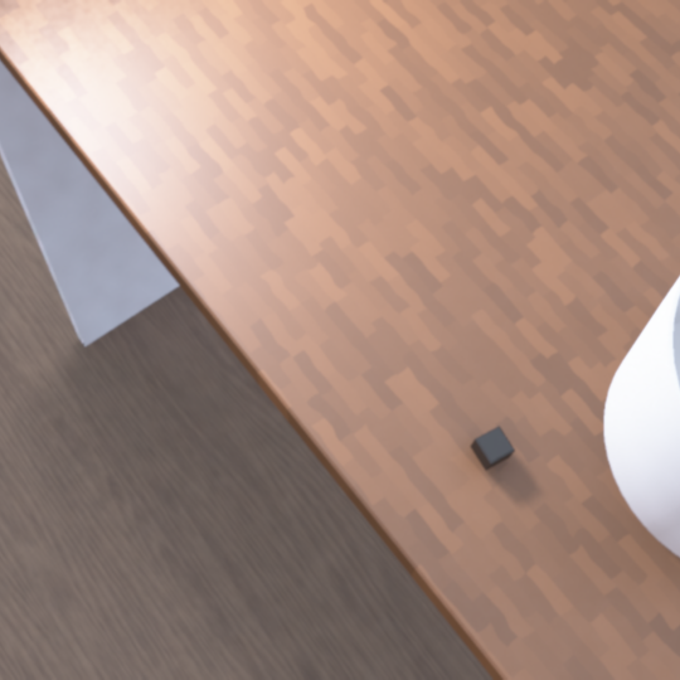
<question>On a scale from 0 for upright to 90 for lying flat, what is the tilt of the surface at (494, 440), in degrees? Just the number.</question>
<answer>89</answer>
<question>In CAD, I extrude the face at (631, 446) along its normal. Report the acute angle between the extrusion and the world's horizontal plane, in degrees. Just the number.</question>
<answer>4</answer>
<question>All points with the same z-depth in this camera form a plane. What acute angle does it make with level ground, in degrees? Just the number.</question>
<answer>24</answer>
